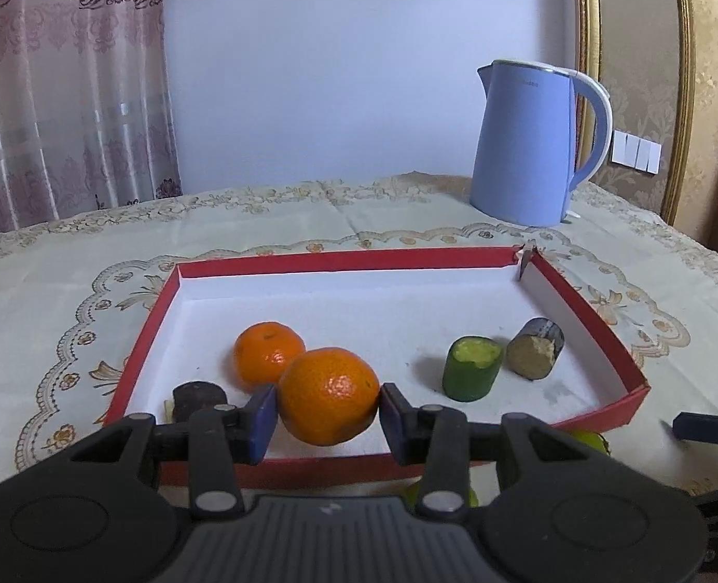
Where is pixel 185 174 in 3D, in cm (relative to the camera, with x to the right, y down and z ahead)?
(-58.4, -40.2, 118.0)

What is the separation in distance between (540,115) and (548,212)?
137 millimetres

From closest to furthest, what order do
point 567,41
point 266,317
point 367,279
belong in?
1. point 266,317
2. point 367,279
3. point 567,41

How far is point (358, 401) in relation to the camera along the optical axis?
0.135 meters

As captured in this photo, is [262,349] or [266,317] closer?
[262,349]

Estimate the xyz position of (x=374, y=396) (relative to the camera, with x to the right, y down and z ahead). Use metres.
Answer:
(0.006, 0.039, 0.141)

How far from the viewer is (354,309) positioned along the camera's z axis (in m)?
0.300

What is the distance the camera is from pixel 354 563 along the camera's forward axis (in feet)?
0.151

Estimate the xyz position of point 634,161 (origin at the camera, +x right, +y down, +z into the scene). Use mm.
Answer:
(761, -354, 819)

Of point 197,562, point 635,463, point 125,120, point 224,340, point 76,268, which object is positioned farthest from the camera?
point 125,120

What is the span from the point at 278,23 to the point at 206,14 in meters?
0.244

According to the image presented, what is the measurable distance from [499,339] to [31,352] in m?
0.373

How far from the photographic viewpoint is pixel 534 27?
0.795 metres

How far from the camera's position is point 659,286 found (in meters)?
0.368

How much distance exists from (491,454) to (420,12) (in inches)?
43.67

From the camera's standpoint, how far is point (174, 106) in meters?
1.058

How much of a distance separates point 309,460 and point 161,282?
0.840ft

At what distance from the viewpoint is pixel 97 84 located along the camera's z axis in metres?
0.787

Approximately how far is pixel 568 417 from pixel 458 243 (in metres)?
0.248

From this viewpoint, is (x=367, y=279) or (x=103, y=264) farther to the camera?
(x=103, y=264)

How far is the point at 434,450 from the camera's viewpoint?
0.080m

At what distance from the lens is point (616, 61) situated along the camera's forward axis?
2.308ft
